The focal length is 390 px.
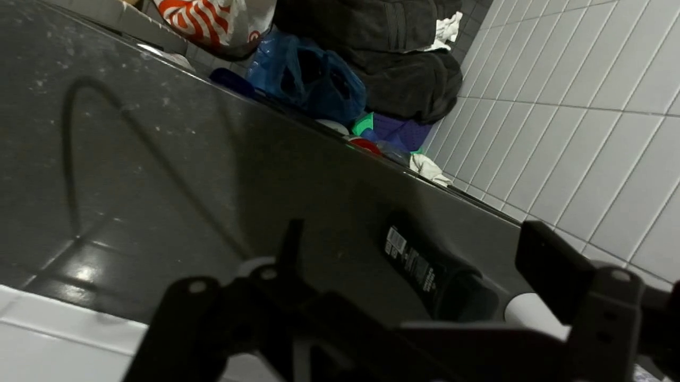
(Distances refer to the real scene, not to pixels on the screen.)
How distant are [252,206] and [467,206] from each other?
198 mm

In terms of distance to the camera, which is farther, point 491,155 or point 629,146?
point 491,155

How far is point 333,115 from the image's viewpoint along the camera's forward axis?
1.052 m

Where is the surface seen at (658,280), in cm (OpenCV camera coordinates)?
(43.4, 12.2, 53.2)

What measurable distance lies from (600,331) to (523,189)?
0.816m

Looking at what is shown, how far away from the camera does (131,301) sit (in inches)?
12.90

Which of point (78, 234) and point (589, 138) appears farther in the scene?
point (589, 138)

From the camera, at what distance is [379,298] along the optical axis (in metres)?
0.376

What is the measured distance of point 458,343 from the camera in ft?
0.294

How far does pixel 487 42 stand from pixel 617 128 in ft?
2.101

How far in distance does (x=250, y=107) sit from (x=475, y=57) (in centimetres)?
113.2

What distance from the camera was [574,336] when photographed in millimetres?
83

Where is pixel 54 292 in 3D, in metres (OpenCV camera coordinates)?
(-0.229, 0.081, 0.312)

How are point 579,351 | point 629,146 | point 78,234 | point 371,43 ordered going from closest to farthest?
1. point 579,351
2. point 78,234
3. point 629,146
4. point 371,43

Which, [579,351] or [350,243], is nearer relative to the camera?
[579,351]

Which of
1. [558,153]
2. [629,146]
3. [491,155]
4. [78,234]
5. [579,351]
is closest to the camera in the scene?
[579,351]

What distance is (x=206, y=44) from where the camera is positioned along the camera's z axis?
1.058m

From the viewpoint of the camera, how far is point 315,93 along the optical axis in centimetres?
100.6

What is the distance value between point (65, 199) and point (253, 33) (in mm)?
849

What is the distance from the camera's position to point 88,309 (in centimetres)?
32.2

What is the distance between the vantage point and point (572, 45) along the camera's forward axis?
861 mm

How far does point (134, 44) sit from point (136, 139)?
0.220ft

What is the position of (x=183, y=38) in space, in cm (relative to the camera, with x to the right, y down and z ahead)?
(-42.6, -41.4, 105.9)
